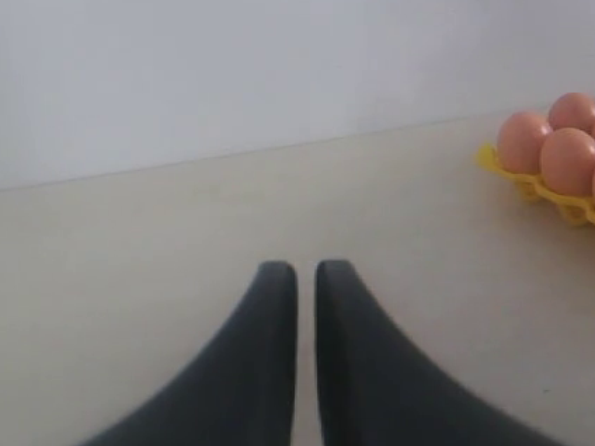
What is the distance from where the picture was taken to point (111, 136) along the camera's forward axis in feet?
1.853

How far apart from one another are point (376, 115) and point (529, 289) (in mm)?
264

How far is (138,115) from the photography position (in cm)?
55.9

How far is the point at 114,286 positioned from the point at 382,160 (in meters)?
0.232

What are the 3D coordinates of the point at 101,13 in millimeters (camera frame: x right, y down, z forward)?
(-148, -158, 512)

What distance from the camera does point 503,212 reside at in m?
0.454

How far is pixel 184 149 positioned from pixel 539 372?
1.159 ft

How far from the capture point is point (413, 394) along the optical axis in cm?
7.6

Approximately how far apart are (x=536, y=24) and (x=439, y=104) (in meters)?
0.107

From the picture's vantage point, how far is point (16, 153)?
558 mm

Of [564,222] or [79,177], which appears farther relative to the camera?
[79,177]

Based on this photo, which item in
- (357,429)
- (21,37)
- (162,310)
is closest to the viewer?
(357,429)

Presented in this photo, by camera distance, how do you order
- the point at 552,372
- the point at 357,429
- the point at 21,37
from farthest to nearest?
the point at 21,37 > the point at 552,372 > the point at 357,429

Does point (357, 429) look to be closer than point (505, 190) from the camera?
Yes

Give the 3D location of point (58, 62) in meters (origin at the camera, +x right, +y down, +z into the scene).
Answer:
(-0.183, -0.123, 0.525)

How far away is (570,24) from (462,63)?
0.334ft

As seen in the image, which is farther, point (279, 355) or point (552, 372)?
point (552, 372)

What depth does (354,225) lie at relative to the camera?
1.520 ft

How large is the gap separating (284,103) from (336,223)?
0.509ft

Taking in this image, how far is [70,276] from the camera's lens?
0.450m

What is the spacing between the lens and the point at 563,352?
0.337 m

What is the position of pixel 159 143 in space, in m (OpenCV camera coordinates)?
(-0.116, -0.066, 0.576)

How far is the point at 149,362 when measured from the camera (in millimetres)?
367
